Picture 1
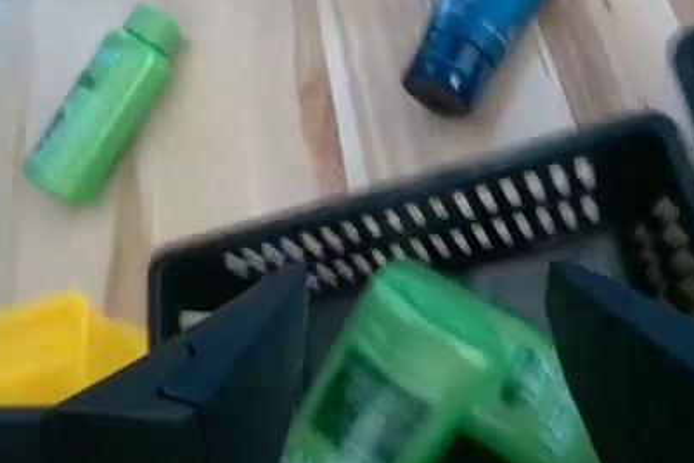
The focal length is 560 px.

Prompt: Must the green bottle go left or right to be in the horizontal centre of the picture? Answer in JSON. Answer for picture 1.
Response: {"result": "right"}

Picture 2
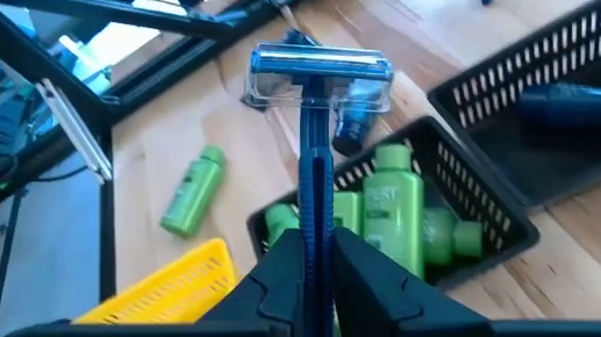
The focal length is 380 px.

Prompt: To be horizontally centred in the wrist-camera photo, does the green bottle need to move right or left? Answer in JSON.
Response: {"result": "right"}

